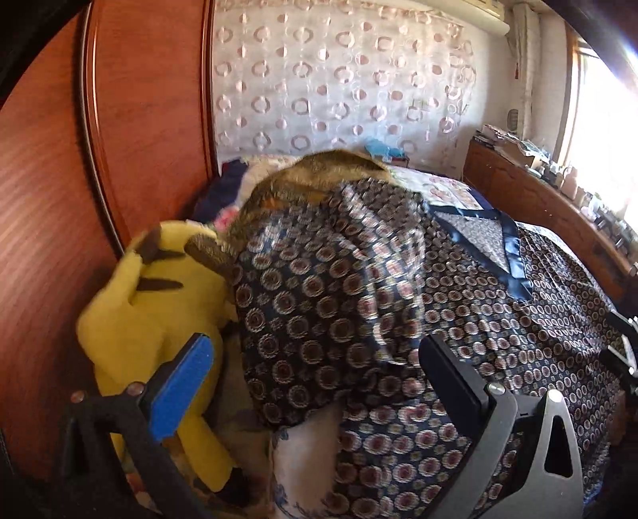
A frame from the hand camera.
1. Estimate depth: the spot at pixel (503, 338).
7.4in
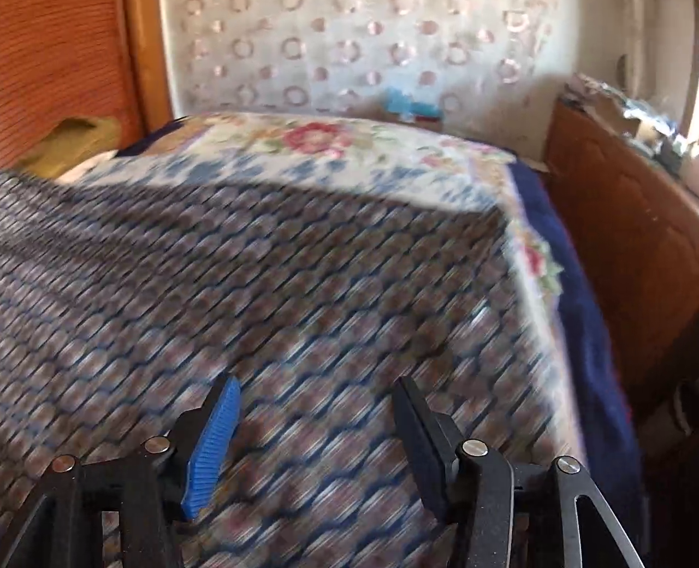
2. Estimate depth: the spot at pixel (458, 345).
6.9in
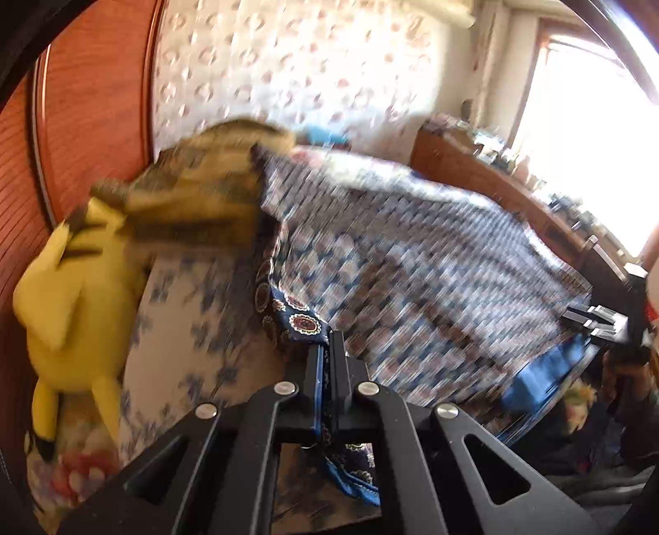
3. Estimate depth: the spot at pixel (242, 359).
6.1in
